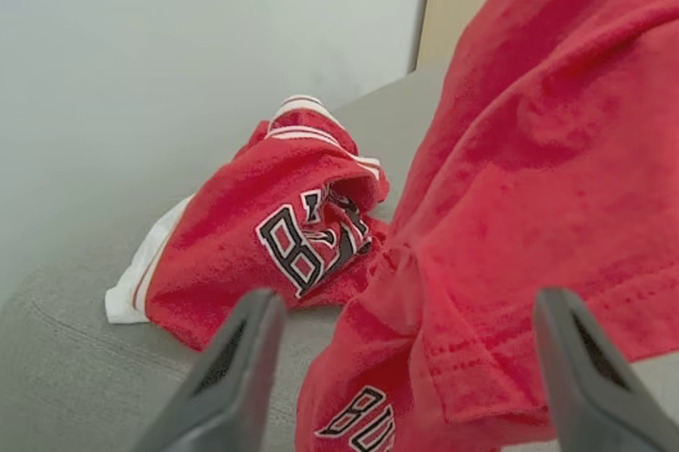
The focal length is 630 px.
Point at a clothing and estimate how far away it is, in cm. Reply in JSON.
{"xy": [275, 229], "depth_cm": 36.3}
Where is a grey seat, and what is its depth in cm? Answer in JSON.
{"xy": [81, 374], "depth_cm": 40.2}
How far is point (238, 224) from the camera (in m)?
0.375
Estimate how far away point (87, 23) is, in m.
0.683
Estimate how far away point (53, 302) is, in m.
0.428
